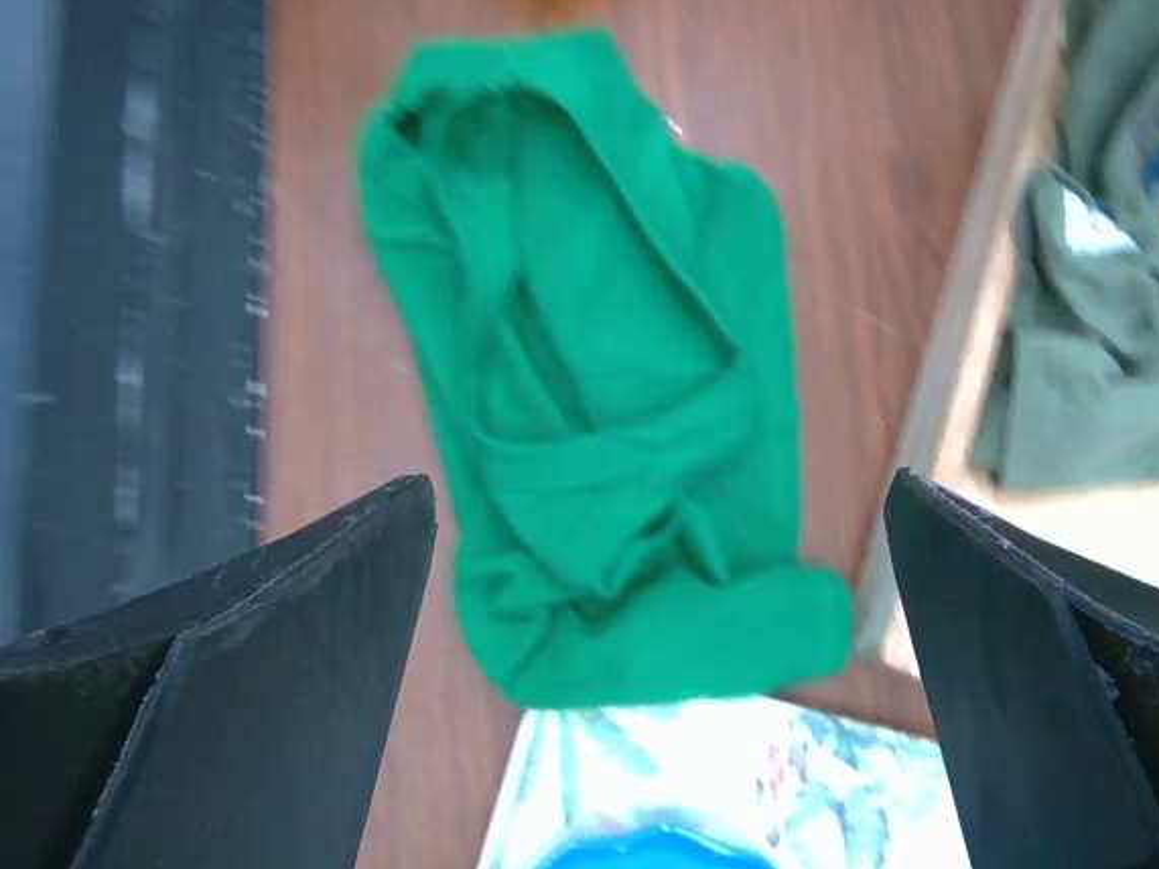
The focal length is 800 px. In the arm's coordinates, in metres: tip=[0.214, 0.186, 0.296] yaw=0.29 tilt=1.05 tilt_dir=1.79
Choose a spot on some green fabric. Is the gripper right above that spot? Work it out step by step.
Green fabric: pixel (583, 273)
Where the gripper would land: (604, 519)
Error right in the picture ≈ -0.013 m
Error up in the picture ≈ 0.125 m
Picture right, in the arm's axes = (cos(yaw), sin(yaw)) = (cos(0.29), sin(0.29)) = (0.958, 0.286)
Picture up, in the arm's axes = (-sin(yaw), cos(yaw)) = (-0.286, 0.958)
Move = error right × picture right + error up × picture up = -0.013 × (0.958, 0.286) + 0.125 × (-0.286, 0.958) = (-0.048, 0.116) m
New position = tip + move = (0.214, 0.186) + (-0.048, 0.116) = (0.166, 0.302) m
Distance to move = √((-0.048)² + 0.116²) = 0.126 m
Lined up (within 0.02 m)? 0.126 ≥ 0.02, so no
